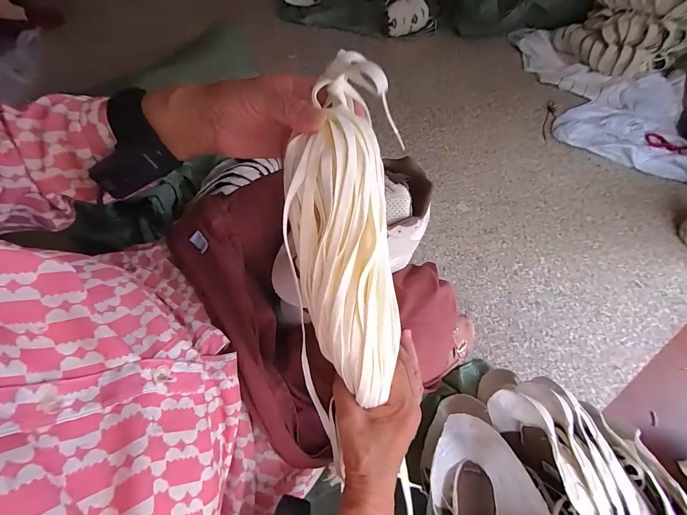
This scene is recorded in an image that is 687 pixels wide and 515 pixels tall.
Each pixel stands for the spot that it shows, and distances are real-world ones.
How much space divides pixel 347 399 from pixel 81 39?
6.224 feet

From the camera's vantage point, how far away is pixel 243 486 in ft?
0.957

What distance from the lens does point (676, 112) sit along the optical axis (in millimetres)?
1197

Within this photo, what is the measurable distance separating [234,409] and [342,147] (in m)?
0.251

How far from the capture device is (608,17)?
1.256 meters

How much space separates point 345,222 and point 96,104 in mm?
239

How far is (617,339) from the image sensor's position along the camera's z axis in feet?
2.713

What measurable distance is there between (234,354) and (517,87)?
5.090 ft

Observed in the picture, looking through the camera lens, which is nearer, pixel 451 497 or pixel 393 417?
pixel 393 417

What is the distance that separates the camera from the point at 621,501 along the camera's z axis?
0.425 m

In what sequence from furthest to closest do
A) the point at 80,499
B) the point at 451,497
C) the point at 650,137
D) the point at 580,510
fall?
1. the point at 650,137
2. the point at 451,497
3. the point at 580,510
4. the point at 80,499

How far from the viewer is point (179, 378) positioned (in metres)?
0.236

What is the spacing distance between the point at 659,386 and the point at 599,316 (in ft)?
0.670

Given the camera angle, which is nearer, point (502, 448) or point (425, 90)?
point (502, 448)

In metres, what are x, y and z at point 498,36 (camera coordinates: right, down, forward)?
(0.712, -1.015, 1.419)

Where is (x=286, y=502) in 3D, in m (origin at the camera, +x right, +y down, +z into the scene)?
(-0.051, 0.221, 0.279)

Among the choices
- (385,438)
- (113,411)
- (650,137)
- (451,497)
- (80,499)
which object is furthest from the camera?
(650,137)

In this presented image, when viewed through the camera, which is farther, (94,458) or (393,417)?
(393,417)

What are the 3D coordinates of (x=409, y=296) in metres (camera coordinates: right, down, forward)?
(0.080, 0.048, 0.375)

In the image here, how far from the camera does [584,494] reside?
40.9cm

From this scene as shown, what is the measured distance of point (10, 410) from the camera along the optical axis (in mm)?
155

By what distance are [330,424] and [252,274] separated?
0.209m

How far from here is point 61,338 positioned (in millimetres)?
202
